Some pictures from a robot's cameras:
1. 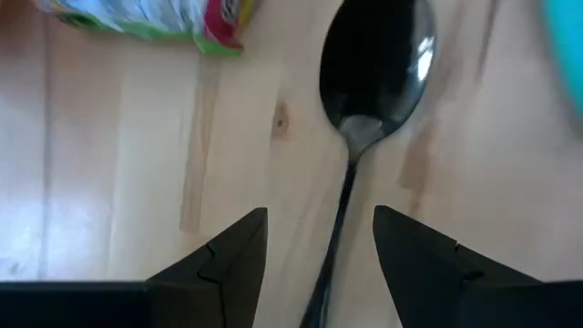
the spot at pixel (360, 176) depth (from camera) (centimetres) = 14.0
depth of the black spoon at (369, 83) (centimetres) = 12.4
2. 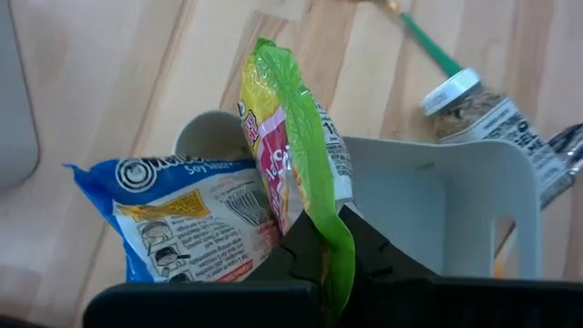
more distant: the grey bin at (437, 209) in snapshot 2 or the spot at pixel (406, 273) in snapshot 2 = grey bin at (437, 209) in snapshot 2
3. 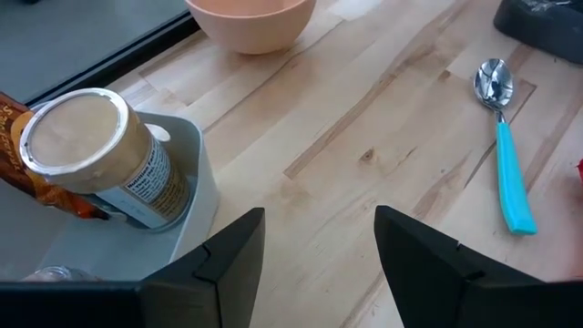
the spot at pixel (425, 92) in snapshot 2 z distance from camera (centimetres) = 24.5
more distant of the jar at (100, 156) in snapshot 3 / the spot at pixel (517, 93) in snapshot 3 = spot at pixel (517, 93) in snapshot 3
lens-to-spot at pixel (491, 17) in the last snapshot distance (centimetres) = 38.2
